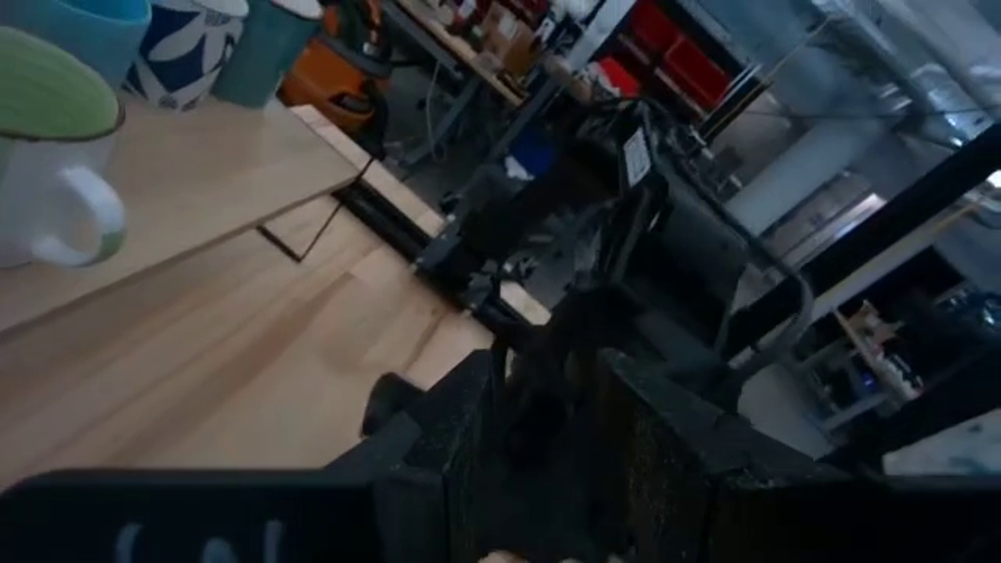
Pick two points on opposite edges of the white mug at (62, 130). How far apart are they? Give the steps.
Physical size ≈ 10.9 cm
Opposite edges: (62, 52), (62, 265)
Size in pixels = 265 - 52 = 213 px
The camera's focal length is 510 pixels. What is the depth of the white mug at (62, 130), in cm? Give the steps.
Distance from the camera = focal length · physical size / size in pixels = 510 · 10.9 / 213 = 26.1 cm
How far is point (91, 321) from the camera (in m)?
0.426
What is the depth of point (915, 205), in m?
0.582
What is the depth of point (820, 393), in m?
4.696
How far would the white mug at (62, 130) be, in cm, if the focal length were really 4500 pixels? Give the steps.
Distance from the camera = focal length · physical size / size in pixels = 4500 · 10.9 / 213 = 230.3 cm
